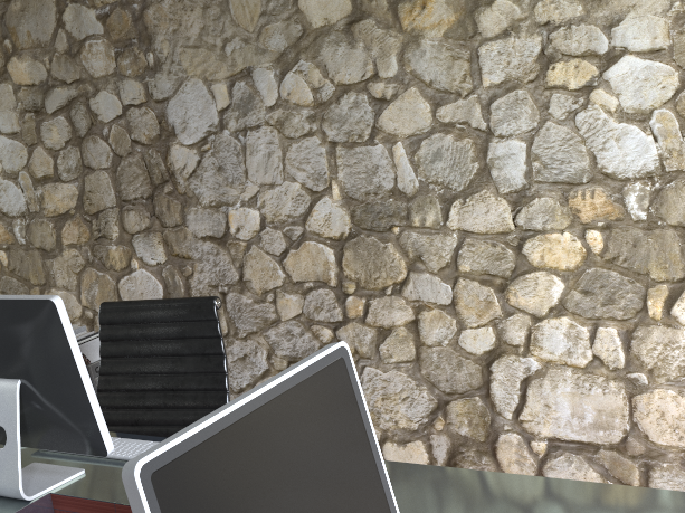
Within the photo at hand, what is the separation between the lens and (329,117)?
311 centimetres

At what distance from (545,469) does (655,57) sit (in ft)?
4.15

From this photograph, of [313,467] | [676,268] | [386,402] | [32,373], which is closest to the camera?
[313,467]

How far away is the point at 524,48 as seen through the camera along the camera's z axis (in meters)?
2.72

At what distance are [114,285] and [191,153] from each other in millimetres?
677

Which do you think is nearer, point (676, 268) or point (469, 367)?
point (676, 268)

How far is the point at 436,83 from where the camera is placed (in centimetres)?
289

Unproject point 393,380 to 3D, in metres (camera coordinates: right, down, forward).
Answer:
(0.17, 0.40, 3.22)

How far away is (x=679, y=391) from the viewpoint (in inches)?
107

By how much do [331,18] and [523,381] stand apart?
1251mm

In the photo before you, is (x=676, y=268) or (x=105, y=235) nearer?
(x=676, y=268)

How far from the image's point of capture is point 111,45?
11.5 feet

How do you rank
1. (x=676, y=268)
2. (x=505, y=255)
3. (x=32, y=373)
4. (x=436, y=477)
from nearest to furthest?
1. (x=436, y=477)
2. (x=32, y=373)
3. (x=676, y=268)
4. (x=505, y=255)

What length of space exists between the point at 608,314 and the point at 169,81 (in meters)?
1.68

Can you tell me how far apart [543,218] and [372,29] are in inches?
30.0

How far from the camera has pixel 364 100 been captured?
9.93 feet

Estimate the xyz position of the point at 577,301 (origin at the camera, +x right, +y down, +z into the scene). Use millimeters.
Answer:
(669, 127, 2821)

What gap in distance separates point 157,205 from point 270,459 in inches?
91.9

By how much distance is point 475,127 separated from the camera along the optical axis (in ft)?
9.40

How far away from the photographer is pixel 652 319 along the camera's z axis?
8.90ft

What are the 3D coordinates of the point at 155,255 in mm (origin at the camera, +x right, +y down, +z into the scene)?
(-684, -5, 3639)

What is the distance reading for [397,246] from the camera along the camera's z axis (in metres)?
3.09

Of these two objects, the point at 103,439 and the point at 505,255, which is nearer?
the point at 103,439
